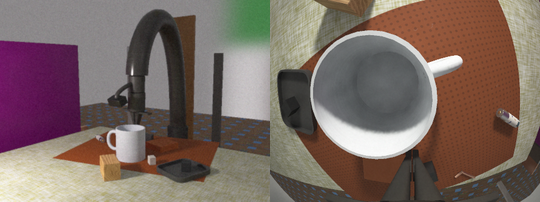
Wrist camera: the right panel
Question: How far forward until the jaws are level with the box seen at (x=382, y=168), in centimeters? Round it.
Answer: Approximately 5 centimeters.

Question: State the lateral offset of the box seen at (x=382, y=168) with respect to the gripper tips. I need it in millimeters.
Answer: Left by 49 millimeters.

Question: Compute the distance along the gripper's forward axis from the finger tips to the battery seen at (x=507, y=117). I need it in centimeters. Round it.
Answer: Approximately 6 centimeters.

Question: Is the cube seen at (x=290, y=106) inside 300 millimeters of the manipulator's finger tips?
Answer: Yes.

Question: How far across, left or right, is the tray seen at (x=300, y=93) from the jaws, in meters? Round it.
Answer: Left by 0.20 meters.

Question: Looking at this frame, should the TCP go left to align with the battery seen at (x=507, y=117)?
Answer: No.

